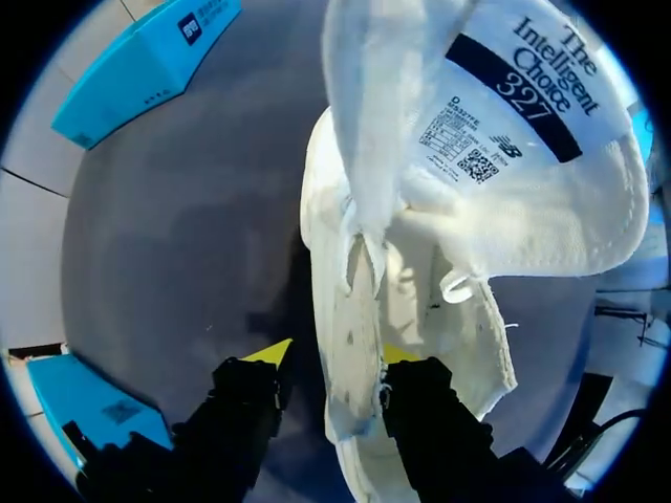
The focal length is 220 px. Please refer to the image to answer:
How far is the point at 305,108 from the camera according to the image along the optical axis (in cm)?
18.2

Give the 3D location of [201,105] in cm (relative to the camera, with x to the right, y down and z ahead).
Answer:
(-16.0, -18.4, 18.6)

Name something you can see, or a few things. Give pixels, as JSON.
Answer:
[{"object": "shoe tongue", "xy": [545, 178]}]

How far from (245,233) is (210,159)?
0.090 meters

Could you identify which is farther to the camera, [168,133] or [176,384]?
[168,133]

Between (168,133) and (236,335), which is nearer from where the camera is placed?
(236,335)

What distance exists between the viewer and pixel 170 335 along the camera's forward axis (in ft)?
0.523

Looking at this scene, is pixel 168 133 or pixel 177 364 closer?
pixel 177 364

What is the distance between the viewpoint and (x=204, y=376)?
156 millimetres

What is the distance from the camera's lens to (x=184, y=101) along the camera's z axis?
18.8 cm

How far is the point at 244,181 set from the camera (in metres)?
0.174

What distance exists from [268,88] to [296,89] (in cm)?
3.3

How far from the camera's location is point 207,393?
154 millimetres

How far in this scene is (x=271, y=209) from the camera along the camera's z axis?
17.1 cm

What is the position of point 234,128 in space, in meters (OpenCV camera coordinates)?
(-0.100, -0.130, 0.181)

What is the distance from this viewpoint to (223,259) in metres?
0.167

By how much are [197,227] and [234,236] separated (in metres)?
0.040

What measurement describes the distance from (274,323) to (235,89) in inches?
10.26
